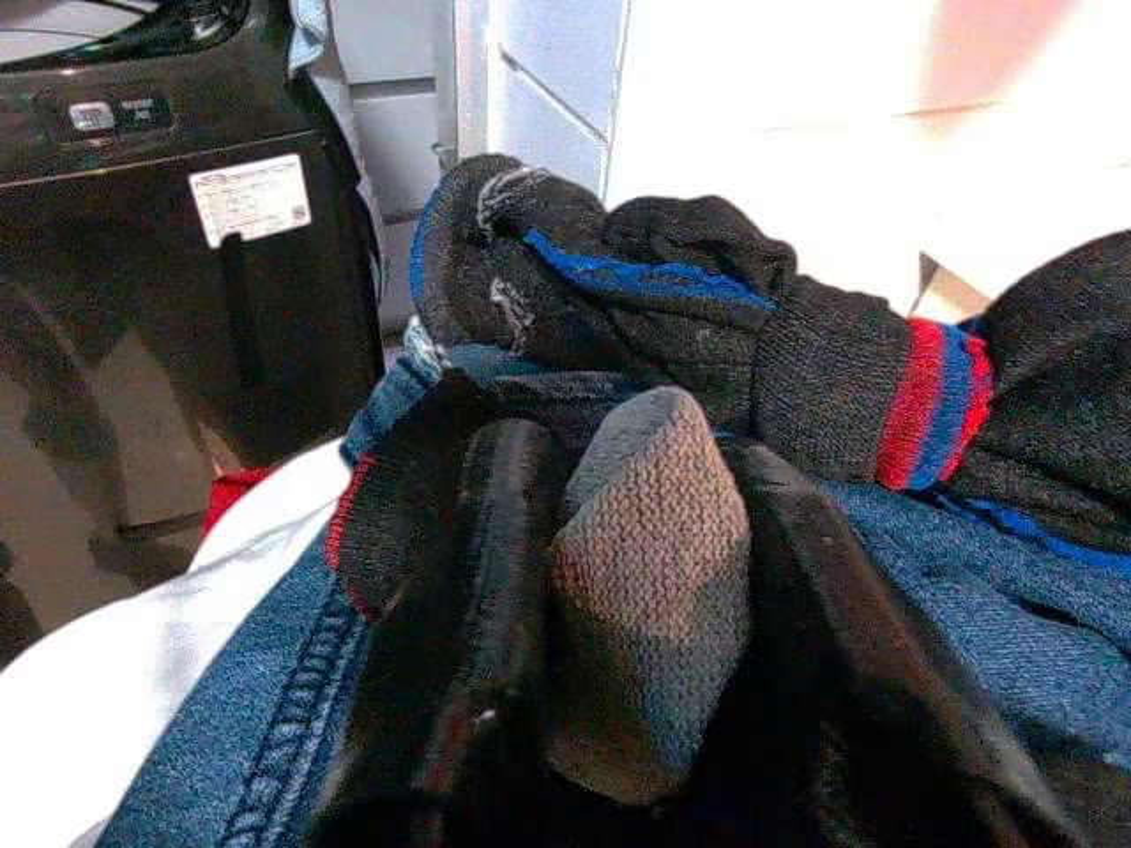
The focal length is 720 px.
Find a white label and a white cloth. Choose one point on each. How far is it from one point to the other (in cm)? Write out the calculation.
White label: pixel (257, 198), depth ≈ 45.3 cm
White cloth: pixel (89, 698), depth ≈ 17.9 cm
Offset in the image plane ≈ 22.1 cm
Depth offset = 45.3 − 17.9 = 27.4 cm
Distance = √(offset in the image plane² + depth offset²) = √(22.1² + 27.4²) = 35.2 cm
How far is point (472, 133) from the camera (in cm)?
41.5
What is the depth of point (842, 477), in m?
0.114
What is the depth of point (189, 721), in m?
0.124
